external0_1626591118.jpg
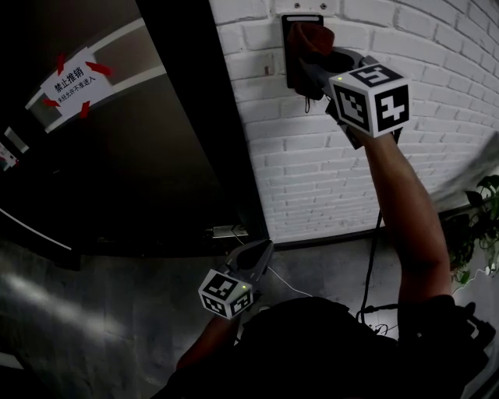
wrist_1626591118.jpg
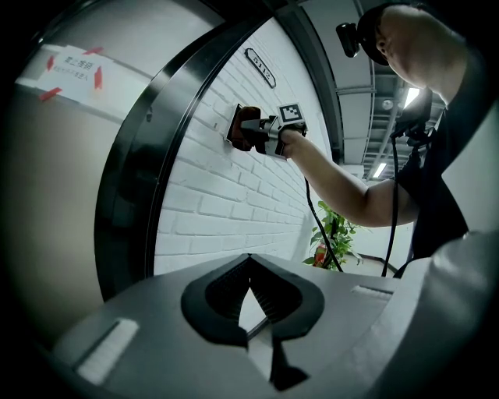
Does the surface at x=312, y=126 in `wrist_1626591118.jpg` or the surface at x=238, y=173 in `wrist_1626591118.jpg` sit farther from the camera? The surface at x=312, y=126 in `wrist_1626591118.jpg`
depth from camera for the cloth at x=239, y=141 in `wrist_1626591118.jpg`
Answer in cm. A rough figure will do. 34 centimetres
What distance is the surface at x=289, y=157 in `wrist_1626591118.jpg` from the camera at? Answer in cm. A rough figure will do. 31 centimetres
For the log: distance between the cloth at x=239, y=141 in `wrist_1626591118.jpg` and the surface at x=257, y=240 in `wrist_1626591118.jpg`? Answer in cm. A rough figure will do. 46 centimetres
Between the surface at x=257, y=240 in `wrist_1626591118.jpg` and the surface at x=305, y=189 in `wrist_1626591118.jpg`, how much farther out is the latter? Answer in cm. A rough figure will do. 53 centimetres
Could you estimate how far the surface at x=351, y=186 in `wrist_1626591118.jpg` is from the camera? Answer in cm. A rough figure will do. 23 centimetres
